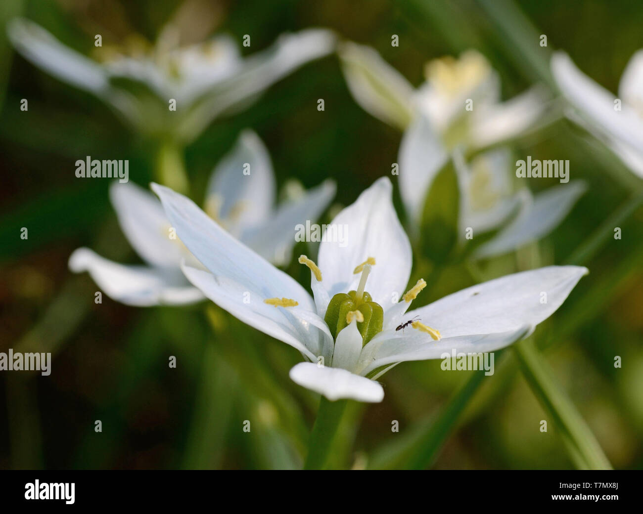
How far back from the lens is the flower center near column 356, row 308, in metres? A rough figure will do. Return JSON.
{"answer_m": 0.09}
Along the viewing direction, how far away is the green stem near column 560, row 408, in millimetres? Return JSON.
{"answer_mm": 100}
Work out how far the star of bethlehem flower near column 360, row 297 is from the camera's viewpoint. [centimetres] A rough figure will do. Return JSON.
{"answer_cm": 9}
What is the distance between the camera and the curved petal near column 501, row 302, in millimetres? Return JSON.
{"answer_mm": 88}
